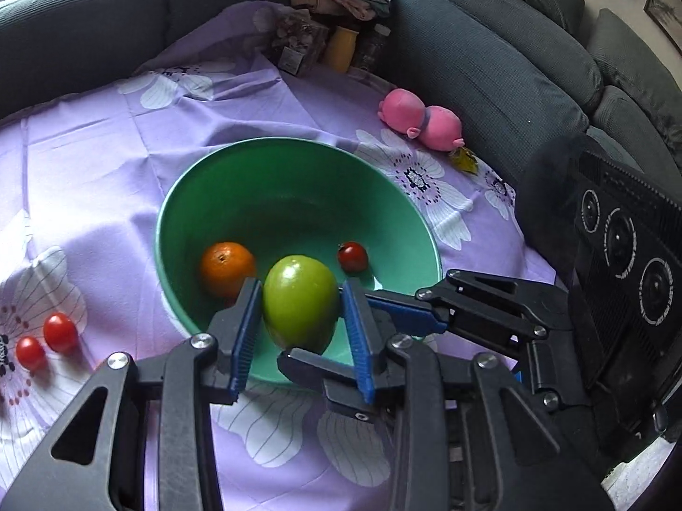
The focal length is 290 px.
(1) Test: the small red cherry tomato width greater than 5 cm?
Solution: No.
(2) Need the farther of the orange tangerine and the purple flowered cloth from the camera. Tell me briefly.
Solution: The farther one is the purple flowered cloth.
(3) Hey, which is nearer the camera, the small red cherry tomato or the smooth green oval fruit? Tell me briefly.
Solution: The smooth green oval fruit sits closer.
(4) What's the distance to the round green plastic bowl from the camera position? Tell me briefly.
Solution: The camera is 25.1 cm from the round green plastic bowl.
